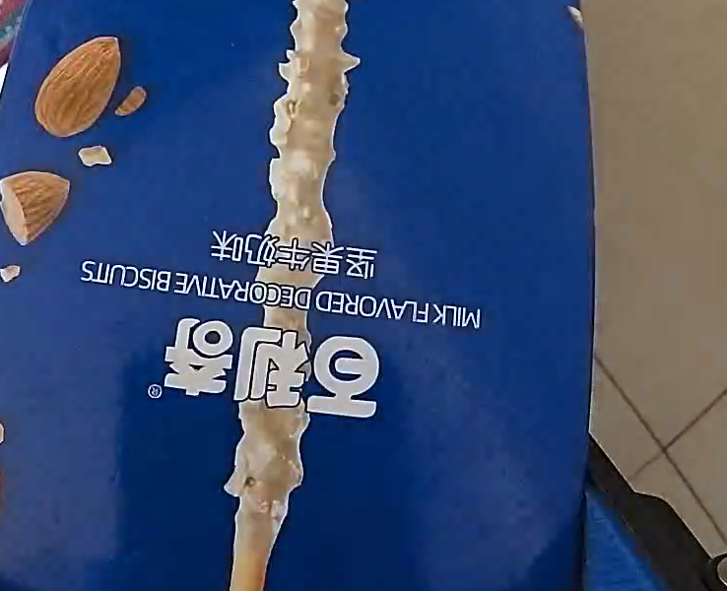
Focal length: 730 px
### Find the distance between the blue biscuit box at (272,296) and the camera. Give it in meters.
0.080

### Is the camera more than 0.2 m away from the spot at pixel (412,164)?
no

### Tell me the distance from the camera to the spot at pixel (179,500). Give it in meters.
0.074

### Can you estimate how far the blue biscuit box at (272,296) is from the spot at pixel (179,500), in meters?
0.024

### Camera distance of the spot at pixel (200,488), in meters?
0.075

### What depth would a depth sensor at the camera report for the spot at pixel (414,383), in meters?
0.080

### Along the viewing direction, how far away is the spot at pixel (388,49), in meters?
0.088

